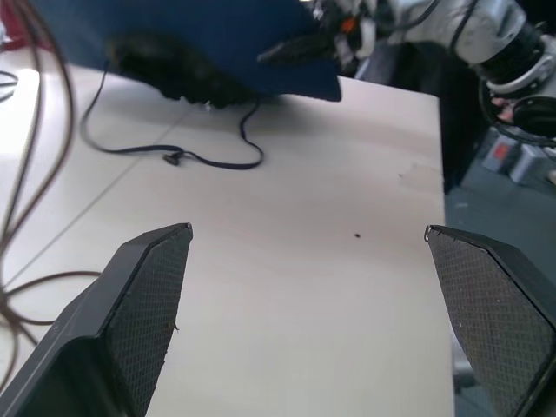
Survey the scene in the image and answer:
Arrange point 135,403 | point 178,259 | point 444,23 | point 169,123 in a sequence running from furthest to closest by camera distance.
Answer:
point 169,123, point 444,23, point 178,259, point 135,403

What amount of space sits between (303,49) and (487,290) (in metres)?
0.370

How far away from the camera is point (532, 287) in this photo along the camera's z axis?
0.065m

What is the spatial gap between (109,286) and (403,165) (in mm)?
463

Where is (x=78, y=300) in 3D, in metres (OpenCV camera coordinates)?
(-0.039, 0.017, 0.065)

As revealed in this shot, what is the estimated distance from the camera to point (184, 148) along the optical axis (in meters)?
0.453

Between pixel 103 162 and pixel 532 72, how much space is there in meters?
0.500

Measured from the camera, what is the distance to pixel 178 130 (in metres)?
0.481

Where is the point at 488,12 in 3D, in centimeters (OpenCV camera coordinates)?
(20.9, -19.8, 33.6)

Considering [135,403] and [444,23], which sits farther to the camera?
[444,23]

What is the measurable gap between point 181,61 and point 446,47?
0.310m

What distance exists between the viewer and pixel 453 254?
89 mm

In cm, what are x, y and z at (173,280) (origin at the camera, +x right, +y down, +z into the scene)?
(-2.7, 1.7, 8.6)

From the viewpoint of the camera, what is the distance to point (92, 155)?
0.427 m

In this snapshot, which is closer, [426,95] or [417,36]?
[417,36]

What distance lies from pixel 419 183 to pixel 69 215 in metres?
0.413

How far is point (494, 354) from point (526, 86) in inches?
16.26

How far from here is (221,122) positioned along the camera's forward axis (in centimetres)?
50.4

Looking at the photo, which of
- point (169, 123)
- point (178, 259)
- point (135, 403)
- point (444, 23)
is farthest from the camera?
point (169, 123)

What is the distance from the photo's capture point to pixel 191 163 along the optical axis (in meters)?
0.431

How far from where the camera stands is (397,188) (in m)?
0.435

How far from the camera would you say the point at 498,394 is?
2.73 inches

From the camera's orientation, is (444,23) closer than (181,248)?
No
